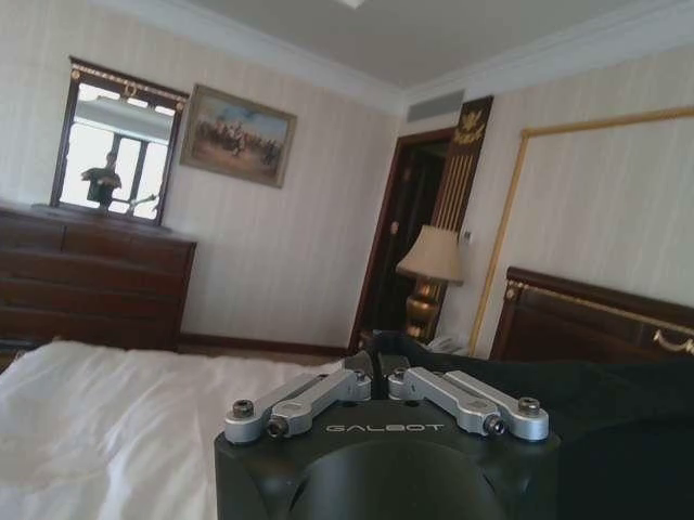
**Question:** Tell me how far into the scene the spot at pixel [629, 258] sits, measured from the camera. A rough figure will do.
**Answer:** 1.8 m

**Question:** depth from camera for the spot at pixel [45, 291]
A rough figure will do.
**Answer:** 2.5 m

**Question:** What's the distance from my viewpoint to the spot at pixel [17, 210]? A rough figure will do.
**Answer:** 2.4 m

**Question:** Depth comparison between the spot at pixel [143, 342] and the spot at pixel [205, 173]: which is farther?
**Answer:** the spot at pixel [205, 173]

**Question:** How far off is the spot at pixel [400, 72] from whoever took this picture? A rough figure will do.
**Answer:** 3.3 m

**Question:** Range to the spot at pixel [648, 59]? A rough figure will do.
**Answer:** 1.9 m

